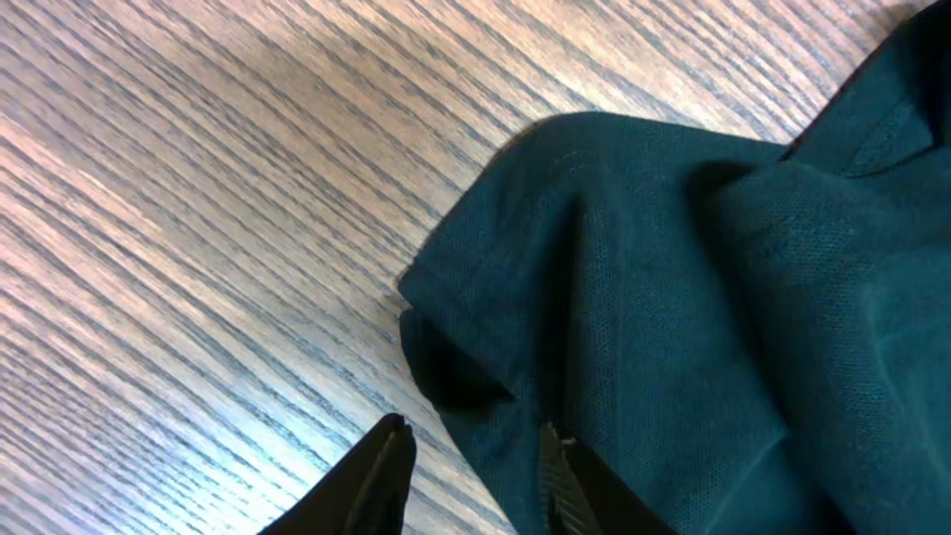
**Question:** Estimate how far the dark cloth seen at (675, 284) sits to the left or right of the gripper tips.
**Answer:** Close to 5.6 centimetres to the right.

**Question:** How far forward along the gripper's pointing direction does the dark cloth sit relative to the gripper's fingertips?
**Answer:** About 4.8 centimetres.

